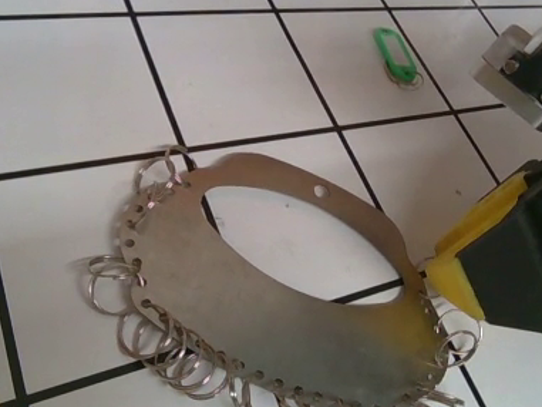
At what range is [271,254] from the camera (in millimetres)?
282

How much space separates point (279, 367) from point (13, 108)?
17.8cm

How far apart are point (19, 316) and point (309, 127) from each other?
0.620ft

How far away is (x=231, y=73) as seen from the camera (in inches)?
13.21

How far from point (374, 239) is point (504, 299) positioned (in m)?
0.078

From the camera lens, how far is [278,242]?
287mm

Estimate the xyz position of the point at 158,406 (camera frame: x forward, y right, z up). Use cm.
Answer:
(22.8, -4.6, -8.2)

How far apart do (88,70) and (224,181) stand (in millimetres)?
96

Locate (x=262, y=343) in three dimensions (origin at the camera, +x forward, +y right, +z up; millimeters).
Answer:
(255, -4, -63)

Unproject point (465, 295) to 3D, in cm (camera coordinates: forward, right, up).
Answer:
(25.7, 8.8, -4.2)

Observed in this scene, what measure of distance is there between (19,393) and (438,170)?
10.36 inches

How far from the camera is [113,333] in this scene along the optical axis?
0.775 ft

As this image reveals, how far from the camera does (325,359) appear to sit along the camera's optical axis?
0.261m

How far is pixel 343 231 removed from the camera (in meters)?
0.304

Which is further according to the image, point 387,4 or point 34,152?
point 387,4

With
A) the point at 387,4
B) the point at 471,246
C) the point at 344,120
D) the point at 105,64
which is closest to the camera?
the point at 471,246

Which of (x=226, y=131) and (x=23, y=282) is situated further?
(x=226, y=131)

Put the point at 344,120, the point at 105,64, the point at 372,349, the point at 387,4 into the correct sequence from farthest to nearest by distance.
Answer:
the point at 387,4 > the point at 344,120 > the point at 105,64 > the point at 372,349

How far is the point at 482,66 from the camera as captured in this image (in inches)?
9.14

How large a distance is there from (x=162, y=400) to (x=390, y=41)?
292 millimetres

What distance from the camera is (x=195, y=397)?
234mm

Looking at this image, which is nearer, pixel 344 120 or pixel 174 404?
pixel 174 404

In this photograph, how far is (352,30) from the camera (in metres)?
0.397
